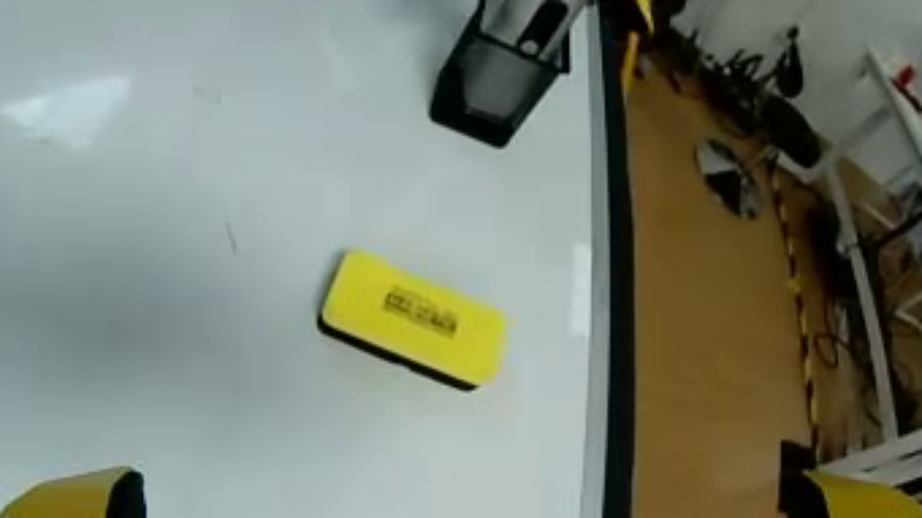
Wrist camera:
camera depth of the yellow rectangular eraser @ x=383, y=310: 0.328 meters
the yellow rectangular eraser @ x=383, y=310 len: 0.108 meters
